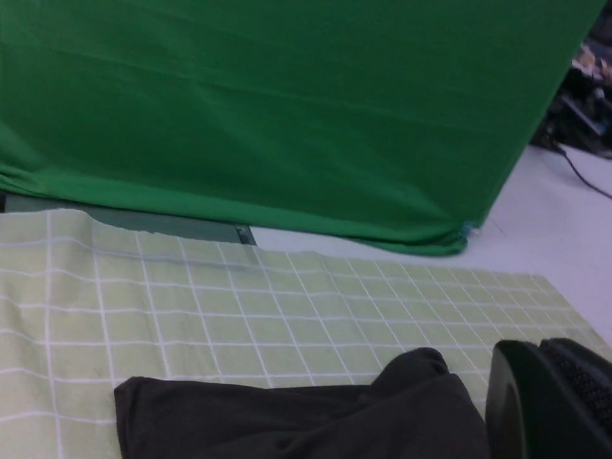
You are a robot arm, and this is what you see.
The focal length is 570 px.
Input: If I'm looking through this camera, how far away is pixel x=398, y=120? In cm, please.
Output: 76.0 cm
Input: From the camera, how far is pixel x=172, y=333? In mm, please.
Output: 548 mm
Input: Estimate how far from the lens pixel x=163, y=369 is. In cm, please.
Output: 50.9 cm
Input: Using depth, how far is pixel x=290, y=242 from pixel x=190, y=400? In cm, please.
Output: 32.5 cm
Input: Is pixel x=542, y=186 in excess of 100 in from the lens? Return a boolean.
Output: false
